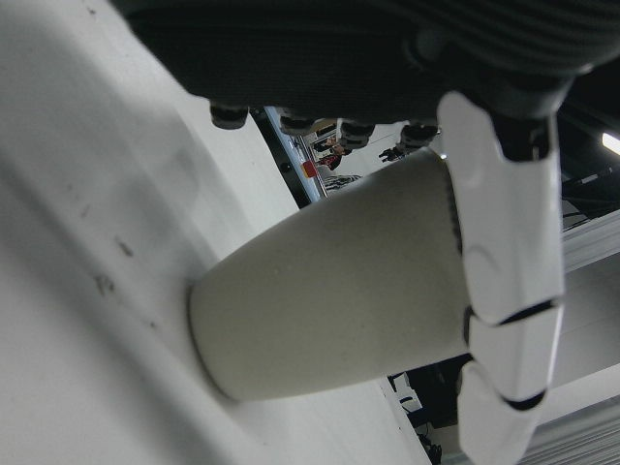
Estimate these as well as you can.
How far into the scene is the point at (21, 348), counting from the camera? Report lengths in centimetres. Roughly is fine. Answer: 9 centimetres
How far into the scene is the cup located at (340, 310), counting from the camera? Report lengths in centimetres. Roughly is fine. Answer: 14 centimetres
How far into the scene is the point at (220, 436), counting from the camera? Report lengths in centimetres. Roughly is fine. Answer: 15 centimetres
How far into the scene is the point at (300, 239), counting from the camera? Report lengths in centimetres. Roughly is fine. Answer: 15 centimetres
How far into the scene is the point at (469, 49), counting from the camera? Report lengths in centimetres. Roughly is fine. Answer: 7 centimetres
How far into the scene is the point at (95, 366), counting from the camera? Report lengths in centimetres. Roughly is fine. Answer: 11 centimetres
